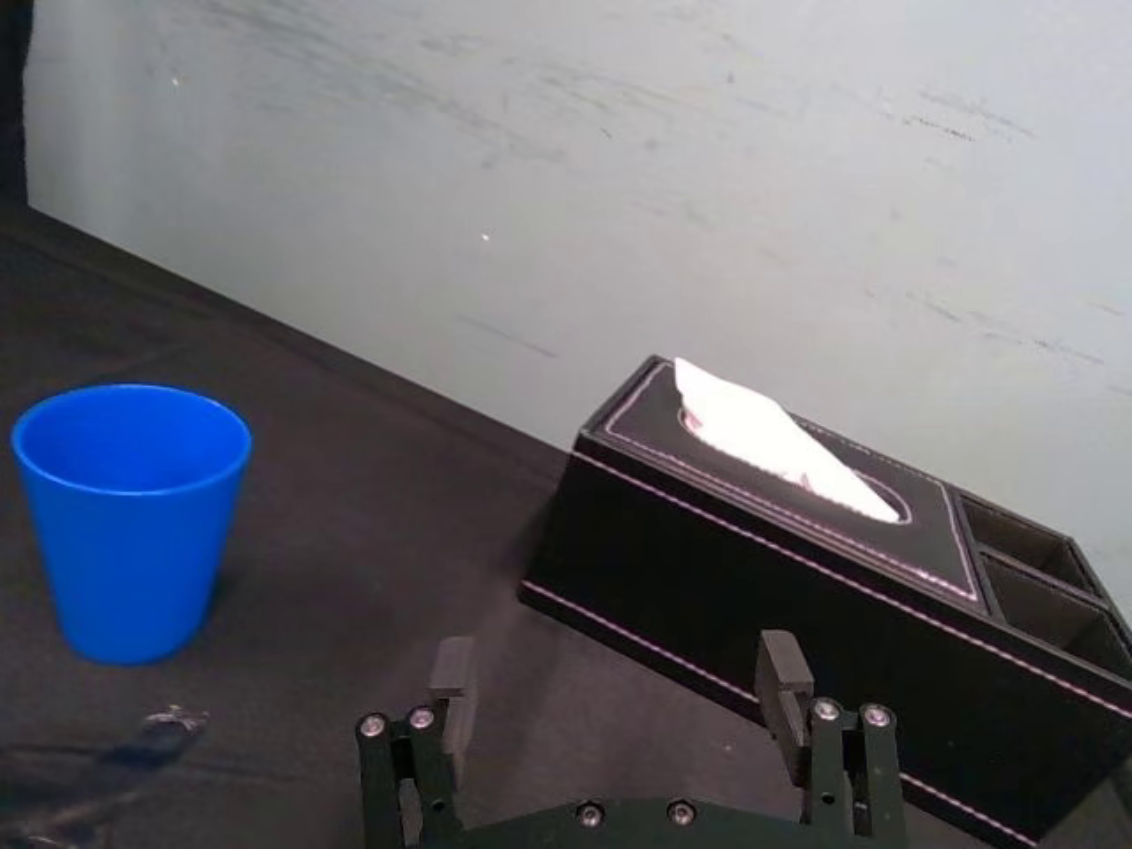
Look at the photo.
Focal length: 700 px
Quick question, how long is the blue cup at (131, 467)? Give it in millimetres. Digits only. 93
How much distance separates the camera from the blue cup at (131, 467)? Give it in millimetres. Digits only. 250
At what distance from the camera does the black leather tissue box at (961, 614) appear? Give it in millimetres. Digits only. 256
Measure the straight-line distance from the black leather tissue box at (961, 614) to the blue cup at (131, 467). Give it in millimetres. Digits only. 309
